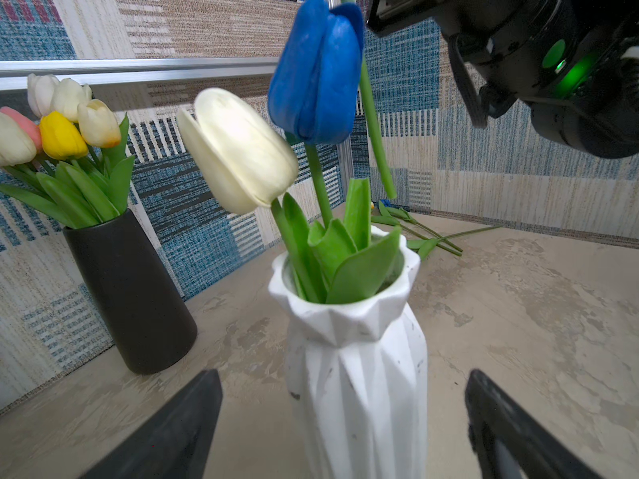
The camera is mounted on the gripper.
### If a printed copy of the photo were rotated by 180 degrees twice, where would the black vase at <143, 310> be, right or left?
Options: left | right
left

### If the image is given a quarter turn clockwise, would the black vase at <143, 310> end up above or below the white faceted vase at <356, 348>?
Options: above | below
above

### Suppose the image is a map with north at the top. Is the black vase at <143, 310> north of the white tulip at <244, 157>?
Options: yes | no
no

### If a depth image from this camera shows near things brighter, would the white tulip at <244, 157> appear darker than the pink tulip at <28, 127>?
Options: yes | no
no

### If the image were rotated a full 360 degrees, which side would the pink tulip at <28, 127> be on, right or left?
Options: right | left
left

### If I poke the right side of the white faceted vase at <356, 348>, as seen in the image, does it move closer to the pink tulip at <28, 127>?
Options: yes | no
yes

